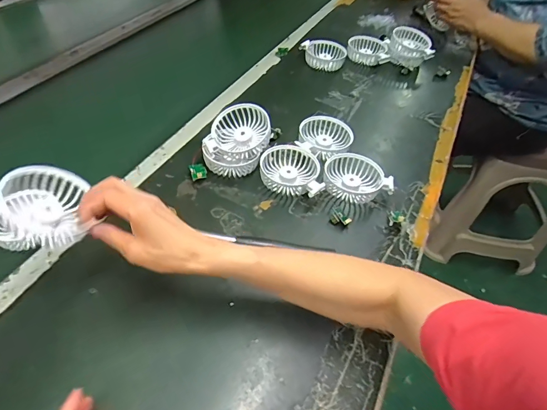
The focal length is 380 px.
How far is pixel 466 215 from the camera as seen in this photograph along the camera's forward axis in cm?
129.8

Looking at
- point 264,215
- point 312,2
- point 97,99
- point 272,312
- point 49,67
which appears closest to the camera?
point 272,312

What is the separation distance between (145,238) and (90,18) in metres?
1.231

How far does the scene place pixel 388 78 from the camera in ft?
2.793

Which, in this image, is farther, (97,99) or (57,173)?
(97,99)

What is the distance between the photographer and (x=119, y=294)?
43.6 centimetres

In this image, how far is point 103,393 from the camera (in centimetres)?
36.7

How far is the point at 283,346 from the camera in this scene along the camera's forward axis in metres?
0.417

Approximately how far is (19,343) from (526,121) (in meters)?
1.191

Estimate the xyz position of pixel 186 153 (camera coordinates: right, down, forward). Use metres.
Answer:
(-0.137, -0.081, 0.596)

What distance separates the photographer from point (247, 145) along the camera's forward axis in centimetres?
59.2

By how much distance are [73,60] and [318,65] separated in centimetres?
54.8

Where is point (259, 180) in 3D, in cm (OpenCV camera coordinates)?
(-2.2, -3.8, 58.3)

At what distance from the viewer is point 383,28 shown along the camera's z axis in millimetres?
1011

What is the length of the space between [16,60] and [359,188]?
3.547 ft

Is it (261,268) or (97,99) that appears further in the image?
(97,99)

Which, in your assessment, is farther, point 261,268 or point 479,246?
point 479,246

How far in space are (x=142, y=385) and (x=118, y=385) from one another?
24mm

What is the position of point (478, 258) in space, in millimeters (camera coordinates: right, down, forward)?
(705, 183, 1320)

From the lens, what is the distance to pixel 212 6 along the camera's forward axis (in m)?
1.263

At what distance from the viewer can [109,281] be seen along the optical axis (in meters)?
0.444

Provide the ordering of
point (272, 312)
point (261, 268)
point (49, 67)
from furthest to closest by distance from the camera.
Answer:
1. point (49, 67)
2. point (272, 312)
3. point (261, 268)

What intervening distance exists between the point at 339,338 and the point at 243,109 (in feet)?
1.208
